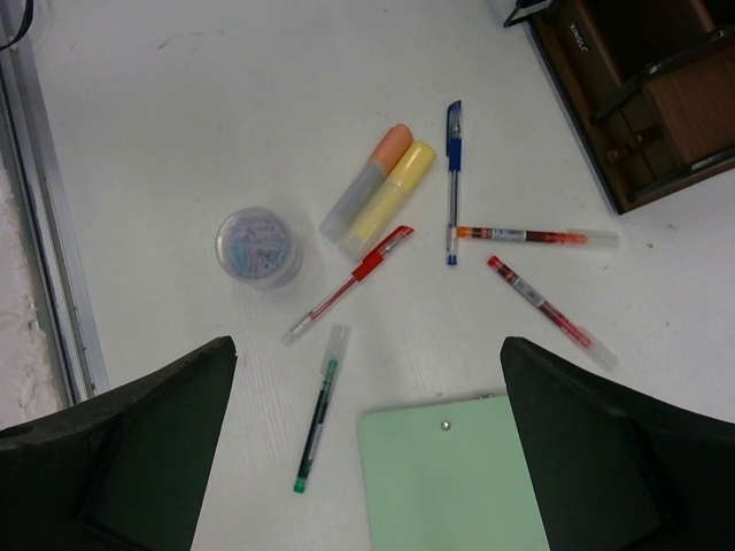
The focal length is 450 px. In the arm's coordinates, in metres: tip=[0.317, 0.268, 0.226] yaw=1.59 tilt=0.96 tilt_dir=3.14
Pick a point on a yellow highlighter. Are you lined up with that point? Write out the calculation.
Yellow highlighter: pixel (415, 163)
Spot straight below the gripper: (362, 340)
Offset right in the image ≈ 0.047 m
Offset up in the image ≈ 0.149 m
Image right, in the arm's axes = (cos(yaw), sin(yaw)) = (cos(1.59), sin(1.59)) = (-0.019, 1.000)
Image up, in the arm's axes = (-sin(yaw), cos(yaw)) = (-1.000, -0.019)
Move = offset right * image right + offset up * image up = 0.047 * (-0.019, 1.000) + 0.149 * (-1.000, -0.019) = (-0.150, 0.044) m
Target = tip + move = (0.317, 0.268) + (-0.150, 0.044) = (0.167, 0.312) m
Length of the move = sqrt((-0.150)^2 + 0.044^2) = 0.156 m
Lined up (within 0.02 m)? 0.156 >= 0.02, so no
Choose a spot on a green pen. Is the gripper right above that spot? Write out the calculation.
Green pen: pixel (340, 332)
Spot straight below the gripper: (362, 340)
Offset right in the image ≈ -0.019 m
Offset up in the image ≈ 0.006 m
Image right, in the arm's axes = (cos(yaw), sin(yaw)) = (cos(1.59), sin(1.59)) = (-0.019, 1.000)
Image up, in the arm's axes = (-sin(yaw), cos(yaw)) = (-1.000, -0.019)
Move = offset right * image right + offset up * image up = -0.019 * (-0.019, 1.000) + 0.006 * (-1.000, -0.019) = (-0.006, -0.019) m
Target = tip + move = (0.317, 0.268) + (-0.006, -0.019) = (0.311, 0.249) m
Length of the move = sqrt((-0.006)^2 + (-0.019)^2) = 0.01992 m
Lined up (within 0.02 m)? 0.01992 < 0.02, so yes
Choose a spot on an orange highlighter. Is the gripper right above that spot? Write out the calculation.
Orange highlighter: pixel (396, 142)
Spot straight below the gripper: (362, 340)
Offset right in the image ≈ 0.031 m
Offset up in the image ≈ 0.167 m
Image right, in the arm's axes = (cos(yaw), sin(yaw)) = (cos(1.59), sin(1.59)) = (-0.019, 1.000)
Image up, in the arm's axes = (-sin(yaw), cos(yaw)) = (-1.000, -0.019)
Move = offset right * image right + offset up * image up = 0.031 * (-0.019, 1.000) + 0.167 * (-1.000, -0.019) = (-0.168, 0.028) m
Target = tip + move = (0.317, 0.268) + (-0.168, 0.028) = (0.149, 0.296) m
Length of the move = sqrt((-0.168)^2 + 0.028^2) = 0.170 m
Lined up (within 0.02 m)? 0.170 >= 0.02, so no
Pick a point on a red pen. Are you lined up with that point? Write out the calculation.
Red pen: pixel (373, 258)
Spot straight below the gripper: (362, 340)
Offset right in the image ≈ 0.010 m
Offset up in the image ≈ 0.069 m
Image right, in the arm's axes = (cos(yaw), sin(yaw)) = (cos(1.59), sin(1.59)) = (-0.019, 1.000)
Image up, in the arm's axes = (-sin(yaw), cos(yaw)) = (-1.000, -0.019)
Move = offset right * image right + offset up * image up = 0.010 * (-0.019, 1.000) + 0.069 * (-1.000, -0.019) = (-0.069, 0.009) m
Target = tip + move = (0.317, 0.268) + (-0.069, 0.009) = (0.248, 0.277) m
Length of the move = sqrt((-0.069)^2 + 0.009^2) = 0.070 m
Lined up (within 0.02 m)? 0.070 >= 0.02, so no
